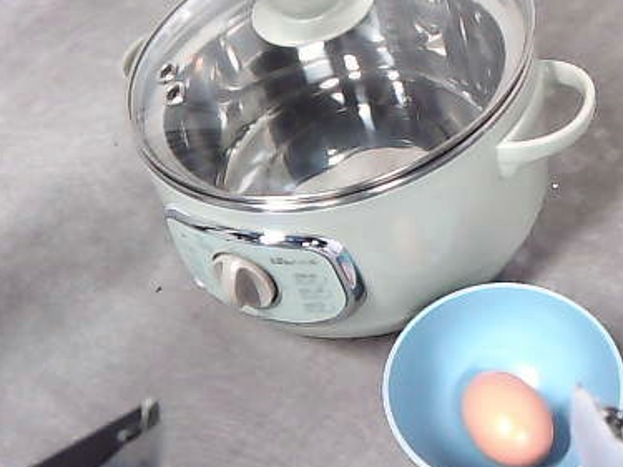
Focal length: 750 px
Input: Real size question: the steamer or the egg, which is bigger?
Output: The steamer.
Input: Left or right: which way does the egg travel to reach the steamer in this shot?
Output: Left.
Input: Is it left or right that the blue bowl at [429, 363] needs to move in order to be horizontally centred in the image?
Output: Left.
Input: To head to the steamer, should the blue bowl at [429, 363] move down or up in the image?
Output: Up.
